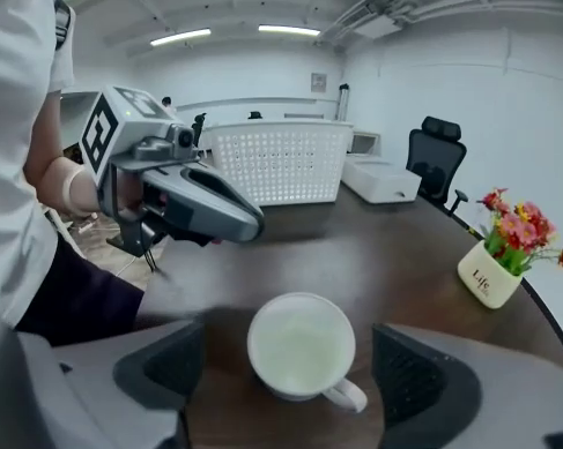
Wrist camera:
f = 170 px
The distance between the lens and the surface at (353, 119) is 4071mm.
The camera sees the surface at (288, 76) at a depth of 4025mm.
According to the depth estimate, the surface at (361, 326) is 197mm from the camera.
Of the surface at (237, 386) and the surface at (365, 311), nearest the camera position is the surface at (237, 386).
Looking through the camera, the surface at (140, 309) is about 212mm away.
